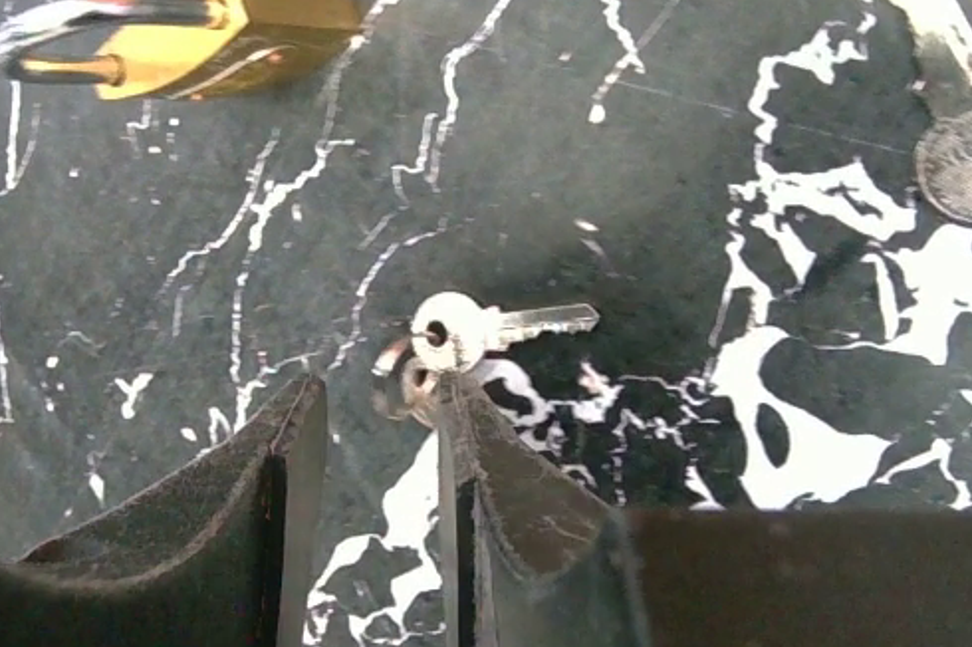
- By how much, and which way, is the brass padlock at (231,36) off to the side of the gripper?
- 2.1 cm left
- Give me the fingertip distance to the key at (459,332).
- about 1.9 cm
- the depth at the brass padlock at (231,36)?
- about 13.1 cm
